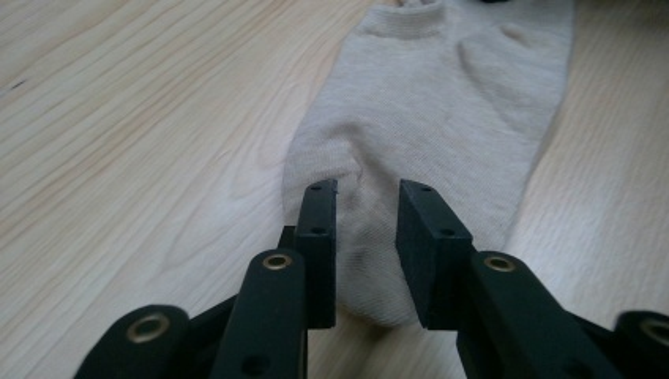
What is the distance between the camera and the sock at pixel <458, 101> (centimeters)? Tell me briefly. The sock at pixel <458, 101> is at a depth of 12.2 cm.
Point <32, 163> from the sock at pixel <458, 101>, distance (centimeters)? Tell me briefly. Between point <32, 163> and the sock at pixel <458, 101>, the distance is 15.9 cm.
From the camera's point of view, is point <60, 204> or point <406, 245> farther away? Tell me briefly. Between point <406, 245> and point <60, 204>, the object deeper in the scene is point <60, 204>.
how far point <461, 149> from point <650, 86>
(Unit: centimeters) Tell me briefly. The estimated distance from point <650, 86> to point <461, 149> is 10.1 cm.
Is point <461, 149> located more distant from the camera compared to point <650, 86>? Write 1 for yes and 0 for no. 0
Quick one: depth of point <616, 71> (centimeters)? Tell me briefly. From the lens, point <616, 71> is about 14.5 cm away.
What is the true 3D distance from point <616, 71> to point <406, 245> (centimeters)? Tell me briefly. A straight line from point <616, 71> to point <406, 245> would be 13.3 cm long.
